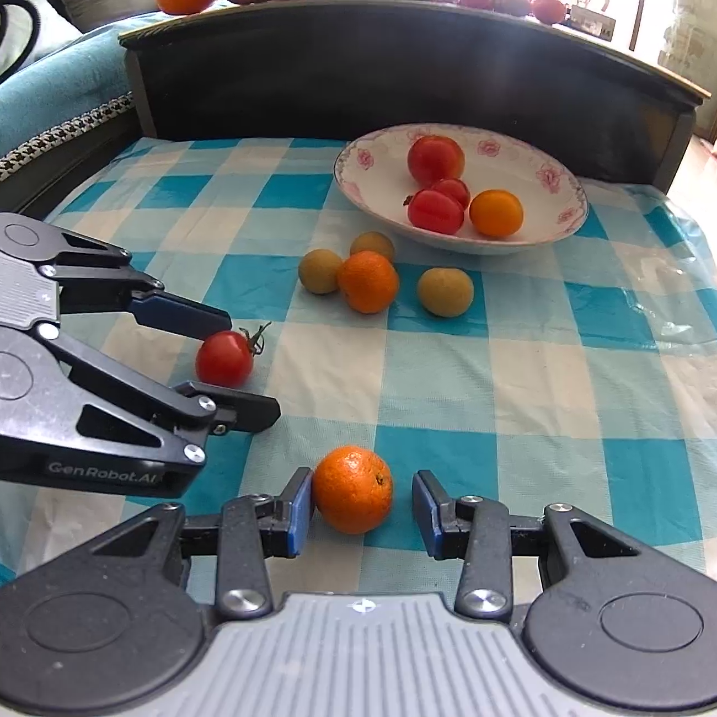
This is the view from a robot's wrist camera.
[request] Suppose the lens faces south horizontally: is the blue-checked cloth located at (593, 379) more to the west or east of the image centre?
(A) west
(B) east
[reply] A
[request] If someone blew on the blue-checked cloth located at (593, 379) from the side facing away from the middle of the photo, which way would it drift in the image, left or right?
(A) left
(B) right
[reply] A
